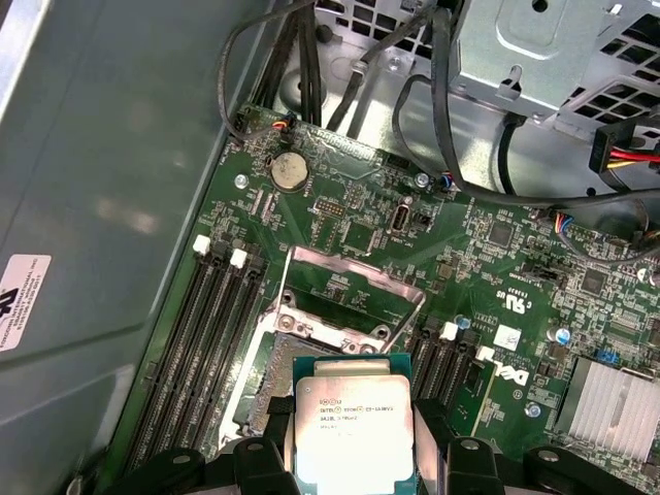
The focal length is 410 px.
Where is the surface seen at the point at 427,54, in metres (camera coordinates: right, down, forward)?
(0.056, -0.115, 0.234)

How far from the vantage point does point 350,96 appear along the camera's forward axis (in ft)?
0.805

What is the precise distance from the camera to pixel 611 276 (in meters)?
0.227

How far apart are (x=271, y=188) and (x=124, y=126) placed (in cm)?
10.2

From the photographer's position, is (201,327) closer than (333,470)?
No

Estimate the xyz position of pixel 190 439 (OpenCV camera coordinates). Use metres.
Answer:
(-0.076, 0.102, 0.221)

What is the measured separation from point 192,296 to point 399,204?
0.407 ft

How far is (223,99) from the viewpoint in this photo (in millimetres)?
196

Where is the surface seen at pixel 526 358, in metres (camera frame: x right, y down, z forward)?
(0.109, 0.059, 0.225)

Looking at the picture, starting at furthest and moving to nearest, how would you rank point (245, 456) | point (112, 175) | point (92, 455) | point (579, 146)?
point (579, 146)
point (92, 455)
point (112, 175)
point (245, 456)

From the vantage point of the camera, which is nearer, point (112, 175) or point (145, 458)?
point (112, 175)

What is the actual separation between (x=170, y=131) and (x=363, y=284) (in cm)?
12.2

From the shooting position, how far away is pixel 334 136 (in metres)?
0.229

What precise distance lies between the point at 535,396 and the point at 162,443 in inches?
8.15

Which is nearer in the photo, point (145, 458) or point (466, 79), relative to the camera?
point (466, 79)

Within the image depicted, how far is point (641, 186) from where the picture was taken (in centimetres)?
23.8

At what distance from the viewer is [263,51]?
234mm

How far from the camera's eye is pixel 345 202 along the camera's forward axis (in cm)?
22.8

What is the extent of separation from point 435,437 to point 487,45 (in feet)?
0.444

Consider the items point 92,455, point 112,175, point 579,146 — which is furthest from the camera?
point 579,146

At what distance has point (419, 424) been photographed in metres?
0.135

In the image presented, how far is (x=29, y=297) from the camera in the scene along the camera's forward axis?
12.0cm

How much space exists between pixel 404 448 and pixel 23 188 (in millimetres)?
140
